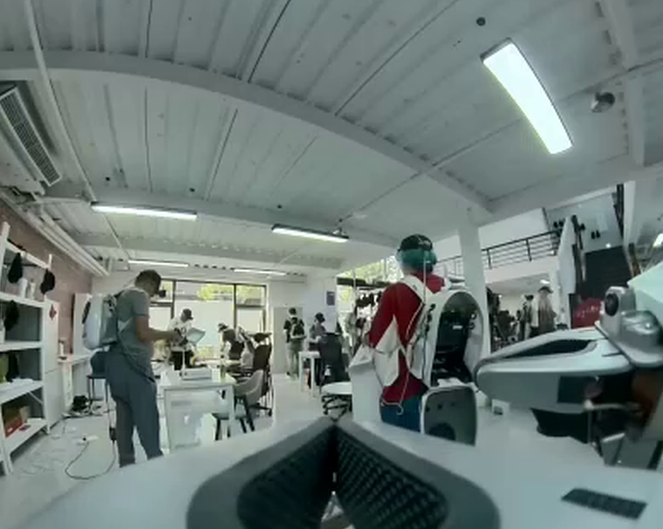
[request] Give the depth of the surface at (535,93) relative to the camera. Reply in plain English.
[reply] The distance from the camera to the surface at (535,93) is 1.14 m.
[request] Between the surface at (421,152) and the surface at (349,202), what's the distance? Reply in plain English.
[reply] The distance of the surface at (421,152) from the surface at (349,202) is about 1.23 m.
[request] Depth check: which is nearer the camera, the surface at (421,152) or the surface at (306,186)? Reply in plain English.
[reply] For the surface at (421,152) versus the surface at (306,186), closer to the camera is the surface at (421,152).
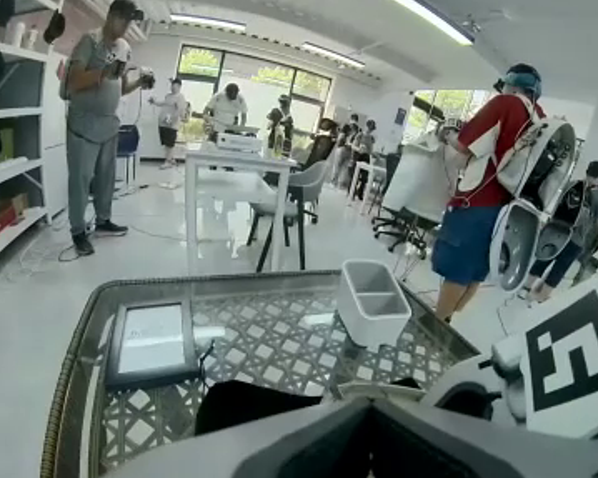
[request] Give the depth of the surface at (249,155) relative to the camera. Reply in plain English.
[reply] The distance from the camera to the surface at (249,155) is 1.43 m.
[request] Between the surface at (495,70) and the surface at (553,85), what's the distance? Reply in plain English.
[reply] The distance of the surface at (495,70) from the surface at (553,85) is about 0.85 m.
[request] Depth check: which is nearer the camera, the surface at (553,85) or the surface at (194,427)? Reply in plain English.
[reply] For the surface at (553,85) versus the surface at (194,427), closer to the camera is the surface at (194,427).
